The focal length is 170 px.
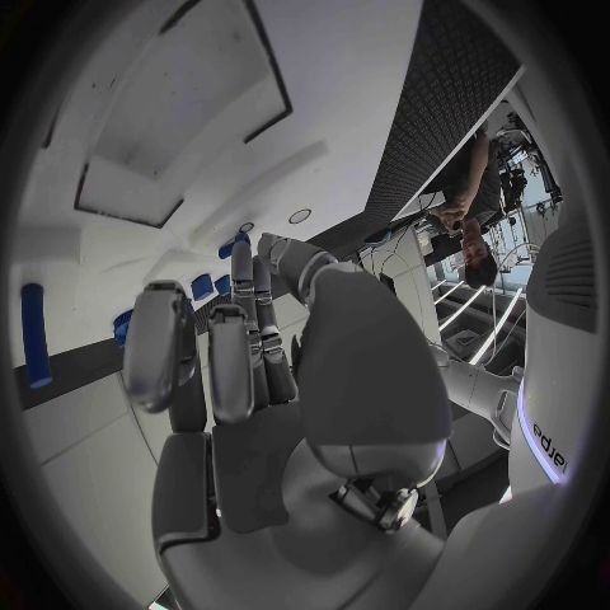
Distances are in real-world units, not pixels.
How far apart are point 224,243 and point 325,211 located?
0.108 meters

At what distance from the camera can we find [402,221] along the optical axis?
0.518 metres

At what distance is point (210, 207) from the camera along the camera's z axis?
8.7 cm

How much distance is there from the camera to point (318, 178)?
0.113m

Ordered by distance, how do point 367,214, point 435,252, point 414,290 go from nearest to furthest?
1. point 367,214
2. point 414,290
3. point 435,252

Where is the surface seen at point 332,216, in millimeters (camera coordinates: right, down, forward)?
(40, -88, 200)

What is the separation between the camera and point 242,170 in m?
0.076

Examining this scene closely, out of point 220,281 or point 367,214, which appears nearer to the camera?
point 220,281

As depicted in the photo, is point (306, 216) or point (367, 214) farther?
point (367, 214)

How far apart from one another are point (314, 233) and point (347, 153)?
0.427 feet

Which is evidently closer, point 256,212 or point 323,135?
point 323,135

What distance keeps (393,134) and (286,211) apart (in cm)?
10.2

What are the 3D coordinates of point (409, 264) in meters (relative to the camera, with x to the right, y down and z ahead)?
(0.831, -0.240, 1.126)

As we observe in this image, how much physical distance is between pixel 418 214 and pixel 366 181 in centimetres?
50.5

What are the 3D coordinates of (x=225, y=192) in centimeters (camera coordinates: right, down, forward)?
(-4.2, -5.1, 8.3)

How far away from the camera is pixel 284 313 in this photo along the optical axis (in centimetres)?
130.0

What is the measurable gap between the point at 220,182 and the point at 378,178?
0.542 ft

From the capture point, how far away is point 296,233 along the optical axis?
0.631 feet

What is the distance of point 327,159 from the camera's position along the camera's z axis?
97 mm

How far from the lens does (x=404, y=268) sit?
114.5 cm

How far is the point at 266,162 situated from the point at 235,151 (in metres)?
0.019

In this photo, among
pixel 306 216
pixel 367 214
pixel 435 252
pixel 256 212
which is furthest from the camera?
pixel 435 252

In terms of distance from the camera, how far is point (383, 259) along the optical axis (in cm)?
113.4
